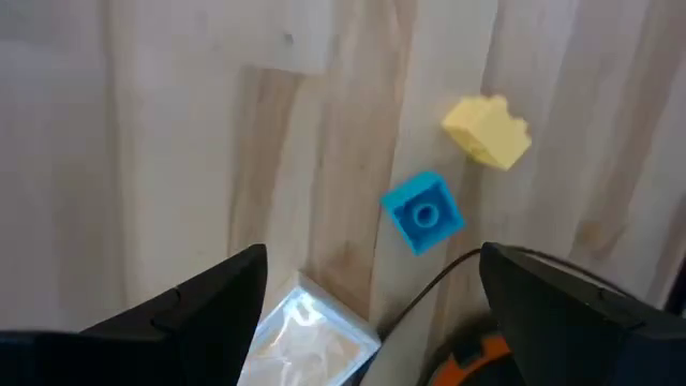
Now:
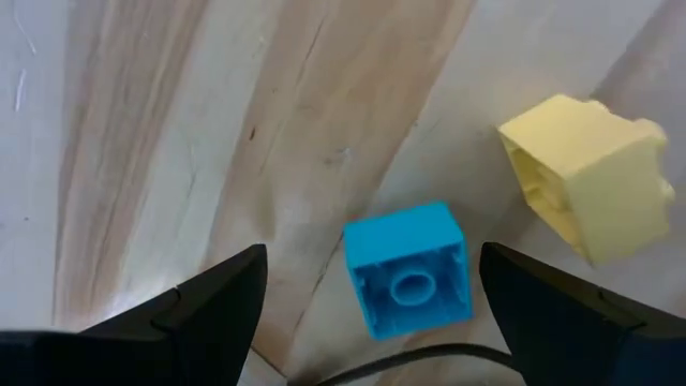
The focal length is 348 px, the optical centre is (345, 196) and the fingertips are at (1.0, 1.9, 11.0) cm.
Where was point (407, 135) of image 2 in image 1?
[396, 145]
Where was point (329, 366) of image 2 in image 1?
[397, 307]
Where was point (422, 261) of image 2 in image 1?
[426, 197]
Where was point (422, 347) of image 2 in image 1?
[454, 261]
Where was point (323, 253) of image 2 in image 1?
[373, 221]
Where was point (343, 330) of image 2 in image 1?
[400, 272]
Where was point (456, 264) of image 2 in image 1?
[443, 193]
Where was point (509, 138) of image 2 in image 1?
[449, 126]
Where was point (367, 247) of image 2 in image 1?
[395, 198]
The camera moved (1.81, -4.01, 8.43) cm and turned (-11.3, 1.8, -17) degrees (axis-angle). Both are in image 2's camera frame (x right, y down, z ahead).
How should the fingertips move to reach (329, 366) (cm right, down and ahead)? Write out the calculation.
In image 1: (397, 307)
Lens distortion: small
With the camera's turn undone = (397, 307) rotated by (11.3, -1.8, 17) degrees = (361, 244)
Disparity in y = 244 - 366 = -122 px
Pixels from centre = 244 - 196 = 48 px
Depth = (focal length * move down - pixels from centre * move ahead) / disparity = (348 * (-4.01) - 48 * 8.43) / (-122) = (-1395.48 - 404.64) / (-122) = -1800.12 / (-122) = 14.8 cm
Right of the camera = (x - centre x) * depth / focal length = (329 - 345) * 14.8 / 348 = -0.7 cm
Down from the camera = (y - centre y) * depth / focal length = (366 - 196) * 14.8 / 348 = 7.2 cm
From the fingertips = (right, down, depth) - fingertips = (-0.7, 7.2, 14.8) - (1.0, 1.9, 11.0) = (-1.7, 5.3, 3.8) cm
Is that point where the fingertips would close? no
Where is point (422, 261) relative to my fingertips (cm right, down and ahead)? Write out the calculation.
In image 1: (426, 197)
Lens distortion: small
With the camera's turn undone = (426, 197) rotated by (11.3, -1.8, 17) degrees = (422, 151)
Disparity in y = 151 - 261 = -110 px
Pixels from centre = 151 - 196 = -45 px
Depth = (focal length * move down - pixels from centre * move ahead) / disparity = (348 * (-4.01) - (-45) * 8.43) / (-110) = (-1395.48 - (-379.35)) / (-110) = -1016.13 / (-110) = 9.2 cm
Right of the camera = (x - centre x) * depth / focal length = (422 - 345) * 9.2 / 348 = 2.0 cm
Down from the camera = (y - centre y) * depth / focal length = (261 - 196) * 9.2 / 348 = 1.7 cm
From the fingertips = (right, down, depth) - fingertips = (2.0, 1.7, 9.2) - (1.0, 1.9, 11.0) = (1.0, -0.2, -1.8) cm
Is that point where the fingertips would close? yes
